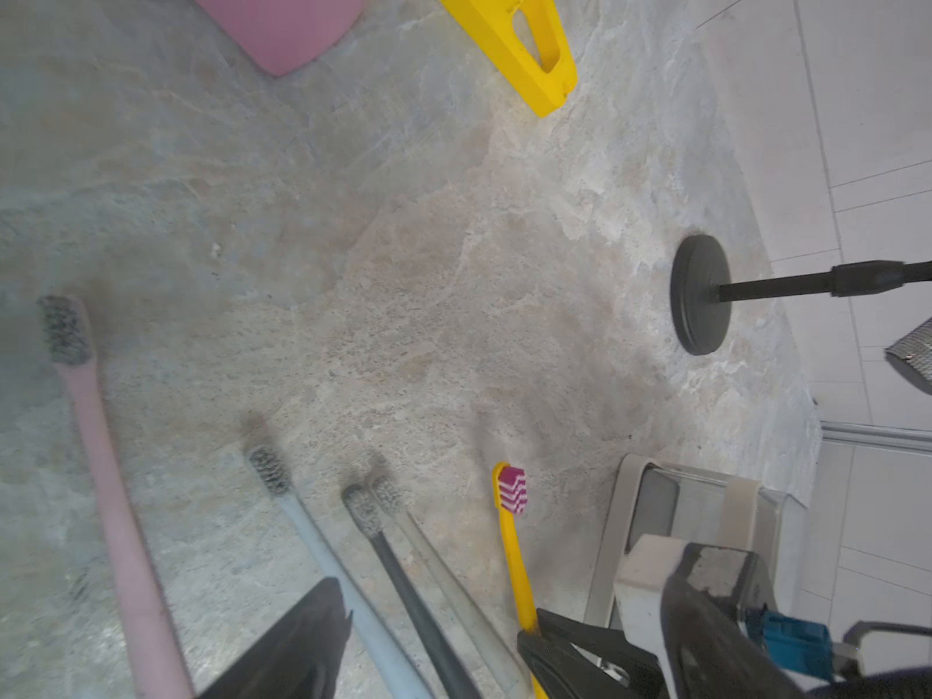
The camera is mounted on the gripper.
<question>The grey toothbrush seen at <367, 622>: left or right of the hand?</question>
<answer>left</answer>
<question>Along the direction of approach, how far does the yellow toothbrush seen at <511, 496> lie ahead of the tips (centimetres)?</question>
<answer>10.5</answer>
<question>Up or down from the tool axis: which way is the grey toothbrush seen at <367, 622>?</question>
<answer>down</answer>
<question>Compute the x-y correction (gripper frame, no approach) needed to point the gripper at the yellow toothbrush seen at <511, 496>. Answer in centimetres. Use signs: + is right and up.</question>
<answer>[0.3, -7.4]</answer>
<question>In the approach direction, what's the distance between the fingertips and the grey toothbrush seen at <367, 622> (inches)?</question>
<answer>2.0</answer>
